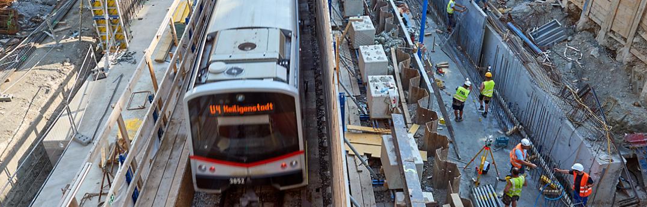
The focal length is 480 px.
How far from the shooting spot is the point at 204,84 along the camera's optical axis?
7312 millimetres

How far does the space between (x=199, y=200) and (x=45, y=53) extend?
992 centimetres

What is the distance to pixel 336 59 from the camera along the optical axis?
1004 cm

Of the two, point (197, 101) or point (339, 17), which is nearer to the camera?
point (197, 101)

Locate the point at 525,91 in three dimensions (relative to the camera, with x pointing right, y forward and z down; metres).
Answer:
(5.86, 13.93, -0.36)

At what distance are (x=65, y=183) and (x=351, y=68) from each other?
706 cm

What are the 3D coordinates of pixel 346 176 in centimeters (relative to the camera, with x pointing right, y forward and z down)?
(29, 626, 95)

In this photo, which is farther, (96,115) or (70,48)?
(70,48)

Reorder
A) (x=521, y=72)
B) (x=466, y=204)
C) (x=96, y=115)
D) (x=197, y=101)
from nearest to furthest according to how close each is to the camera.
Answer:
1. (x=197, y=101)
2. (x=466, y=204)
3. (x=96, y=115)
4. (x=521, y=72)

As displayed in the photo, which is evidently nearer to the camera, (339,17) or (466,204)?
(466,204)

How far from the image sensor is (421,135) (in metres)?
10.3

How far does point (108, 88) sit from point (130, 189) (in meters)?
5.62

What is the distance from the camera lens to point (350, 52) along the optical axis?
13.3 metres

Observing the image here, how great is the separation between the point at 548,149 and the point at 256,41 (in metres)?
8.84

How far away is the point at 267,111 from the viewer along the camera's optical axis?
24.3 ft

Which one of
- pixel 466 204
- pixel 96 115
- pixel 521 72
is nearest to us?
pixel 466 204

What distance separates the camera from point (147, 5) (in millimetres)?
17806

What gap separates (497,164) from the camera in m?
11.8

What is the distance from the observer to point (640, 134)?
12174 millimetres

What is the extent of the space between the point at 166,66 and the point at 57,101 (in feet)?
11.8

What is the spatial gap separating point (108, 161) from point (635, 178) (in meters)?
12.3

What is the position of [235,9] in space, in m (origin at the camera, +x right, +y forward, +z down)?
(-1.84, 9.79, -1.95)

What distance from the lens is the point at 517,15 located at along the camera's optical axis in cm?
1843
